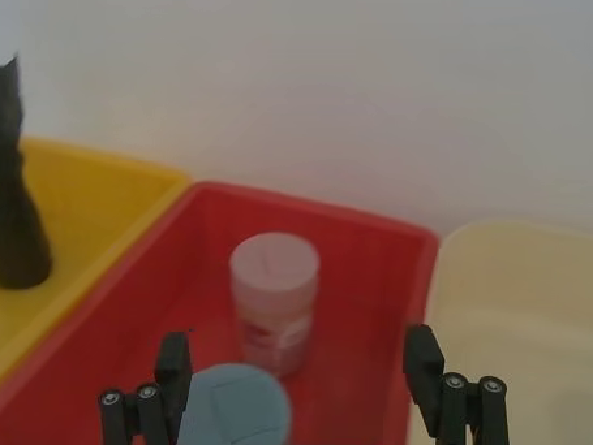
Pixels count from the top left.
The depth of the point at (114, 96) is 18.2 inches.
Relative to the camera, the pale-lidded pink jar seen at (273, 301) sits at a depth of 11.6 inches.
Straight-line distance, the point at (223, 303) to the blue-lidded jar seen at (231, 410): 6.7 inches.
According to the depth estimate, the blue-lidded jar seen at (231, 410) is 9.1 inches from the camera.
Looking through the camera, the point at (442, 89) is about 14.0 inches away.
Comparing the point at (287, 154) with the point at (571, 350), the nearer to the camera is the point at (571, 350).
